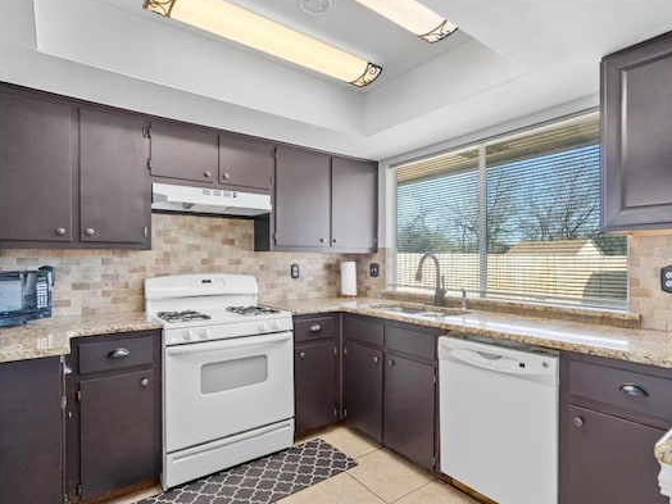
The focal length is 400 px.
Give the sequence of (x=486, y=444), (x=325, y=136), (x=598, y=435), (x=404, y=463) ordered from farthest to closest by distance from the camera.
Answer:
(x=325, y=136), (x=404, y=463), (x=486, y=444), (x=598, y=435)

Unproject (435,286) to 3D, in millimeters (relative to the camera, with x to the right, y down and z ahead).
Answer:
(818, 283, 3217)

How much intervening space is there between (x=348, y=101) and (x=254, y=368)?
1.94 metres

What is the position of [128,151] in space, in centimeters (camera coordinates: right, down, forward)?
(-128, -62, 254)

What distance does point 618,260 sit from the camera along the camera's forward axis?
6.99ft

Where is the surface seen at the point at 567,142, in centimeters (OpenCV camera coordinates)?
(142, -67, 237)

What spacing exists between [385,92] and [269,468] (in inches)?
101

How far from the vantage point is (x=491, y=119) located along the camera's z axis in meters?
2.59

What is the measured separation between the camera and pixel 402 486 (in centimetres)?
225

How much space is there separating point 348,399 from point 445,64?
93.7 inches

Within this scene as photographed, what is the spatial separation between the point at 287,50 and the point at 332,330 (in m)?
1.89

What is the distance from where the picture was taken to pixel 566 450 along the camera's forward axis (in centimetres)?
167

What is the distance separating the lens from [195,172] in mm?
2763

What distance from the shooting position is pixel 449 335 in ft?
7.31

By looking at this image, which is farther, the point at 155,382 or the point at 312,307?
the point at 312,307

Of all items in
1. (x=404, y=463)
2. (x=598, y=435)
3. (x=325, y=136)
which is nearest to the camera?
(x=598, y=435)

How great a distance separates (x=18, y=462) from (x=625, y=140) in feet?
9.44

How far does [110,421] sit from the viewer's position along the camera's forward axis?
2176 mm

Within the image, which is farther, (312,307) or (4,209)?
(312,307)

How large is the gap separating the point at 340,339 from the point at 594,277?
175 centimetres

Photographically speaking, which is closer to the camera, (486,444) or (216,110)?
(486,444)

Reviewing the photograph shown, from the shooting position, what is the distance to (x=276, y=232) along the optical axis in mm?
3132

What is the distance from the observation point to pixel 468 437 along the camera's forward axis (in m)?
2.06
